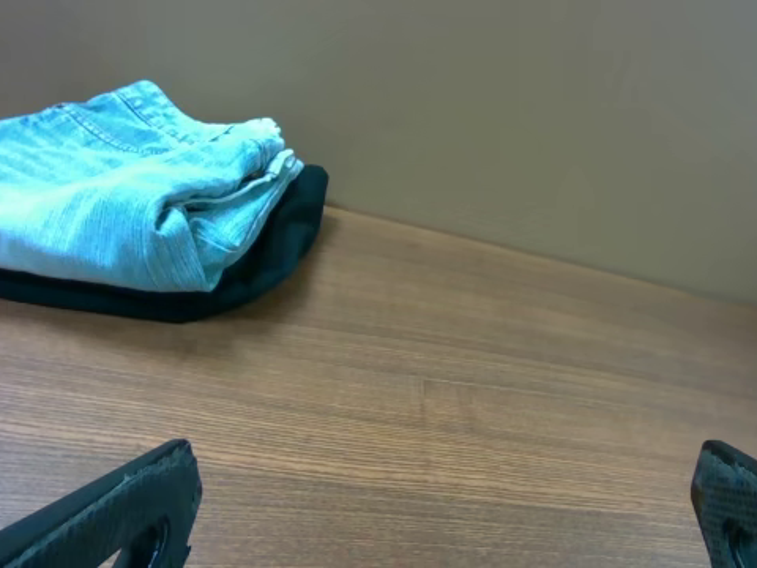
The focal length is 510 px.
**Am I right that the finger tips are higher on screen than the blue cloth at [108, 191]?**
No.

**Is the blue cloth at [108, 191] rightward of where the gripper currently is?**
no

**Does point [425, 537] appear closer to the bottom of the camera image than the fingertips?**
Yes.

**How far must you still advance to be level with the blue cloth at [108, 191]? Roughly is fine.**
Around 22 centimetres to go.

